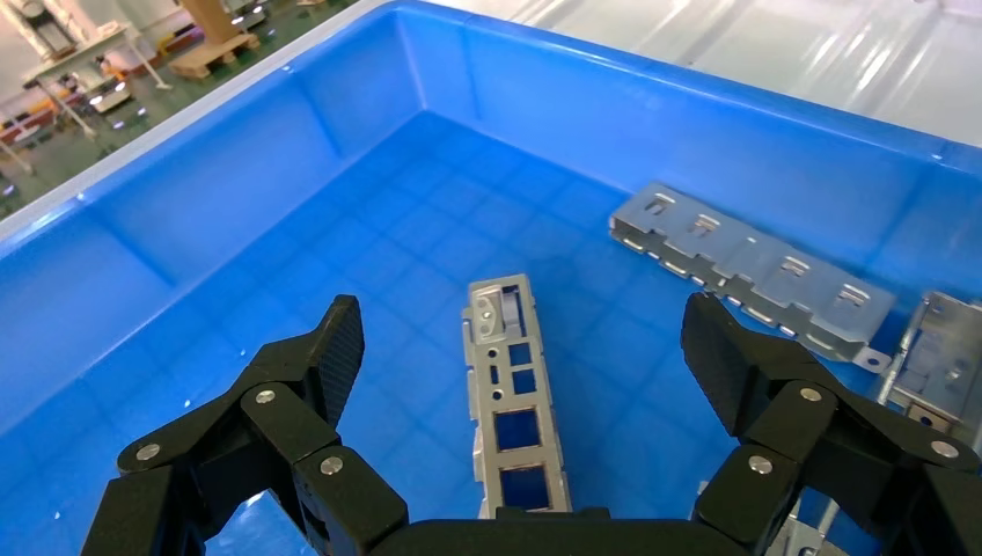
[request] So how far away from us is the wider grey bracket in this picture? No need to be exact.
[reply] 8 inches
